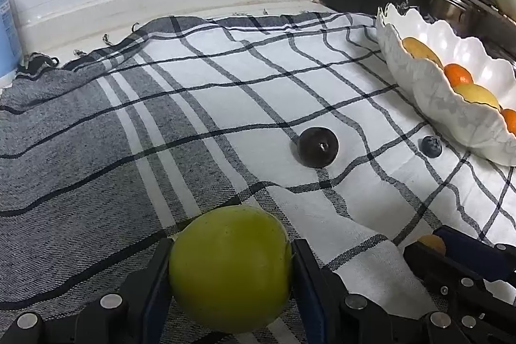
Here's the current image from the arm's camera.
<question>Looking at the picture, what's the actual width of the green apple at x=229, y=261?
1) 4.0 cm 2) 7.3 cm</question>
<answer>1) 4.0 cm</answer>
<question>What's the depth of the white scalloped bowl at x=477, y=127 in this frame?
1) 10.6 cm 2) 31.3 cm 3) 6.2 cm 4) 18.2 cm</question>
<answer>4) 18.2 cm</answer>
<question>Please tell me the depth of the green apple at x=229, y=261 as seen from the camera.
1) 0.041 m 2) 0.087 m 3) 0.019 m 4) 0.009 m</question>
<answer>2) 0.087 m</answer>
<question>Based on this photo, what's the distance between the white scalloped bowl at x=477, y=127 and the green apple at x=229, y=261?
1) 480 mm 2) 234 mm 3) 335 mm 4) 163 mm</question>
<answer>2) 234 mm</answer>
